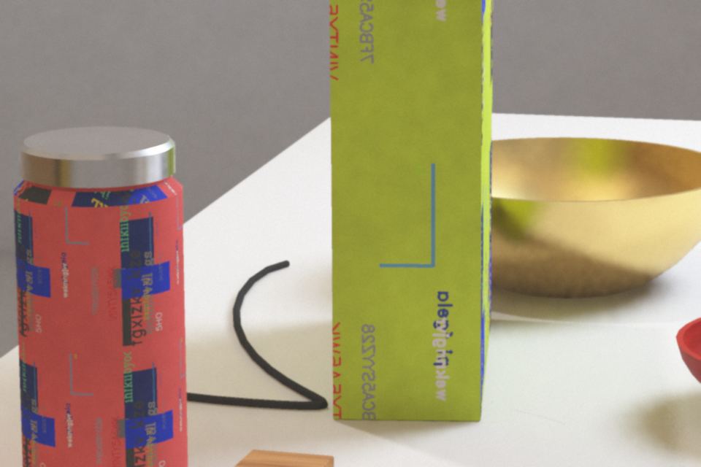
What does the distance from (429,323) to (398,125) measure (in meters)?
0.088

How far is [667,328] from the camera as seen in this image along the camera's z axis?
1429 mm

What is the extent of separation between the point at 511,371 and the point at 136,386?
259mm

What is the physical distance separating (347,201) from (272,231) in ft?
1.288

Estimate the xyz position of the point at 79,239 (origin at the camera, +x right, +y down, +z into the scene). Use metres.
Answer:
(-0.105, 0.002, 1.132)

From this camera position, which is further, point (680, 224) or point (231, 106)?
point (231, 106)

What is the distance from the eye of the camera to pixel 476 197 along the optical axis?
125.1 centimetres

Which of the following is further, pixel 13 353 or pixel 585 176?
pixel 585 176

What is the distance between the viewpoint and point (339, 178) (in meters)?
1.254

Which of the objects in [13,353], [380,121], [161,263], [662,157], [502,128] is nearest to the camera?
[161,263]

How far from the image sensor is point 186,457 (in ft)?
3.879

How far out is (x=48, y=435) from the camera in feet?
3.793

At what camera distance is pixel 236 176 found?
4617 millimetres

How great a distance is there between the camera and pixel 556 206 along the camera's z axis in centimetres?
143.2

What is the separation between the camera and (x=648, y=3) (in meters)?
4.655

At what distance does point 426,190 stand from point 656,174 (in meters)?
0.346

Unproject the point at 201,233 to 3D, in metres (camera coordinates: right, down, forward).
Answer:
(-0.084, 0.000, 1.643)
